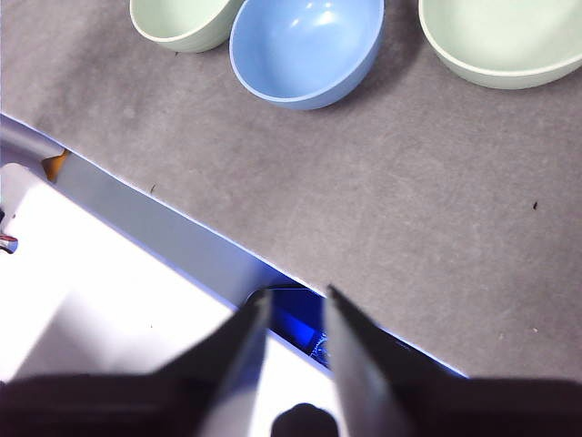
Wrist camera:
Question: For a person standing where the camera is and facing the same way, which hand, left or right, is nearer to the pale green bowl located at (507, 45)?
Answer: Right.

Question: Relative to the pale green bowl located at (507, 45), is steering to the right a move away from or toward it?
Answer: Toward.

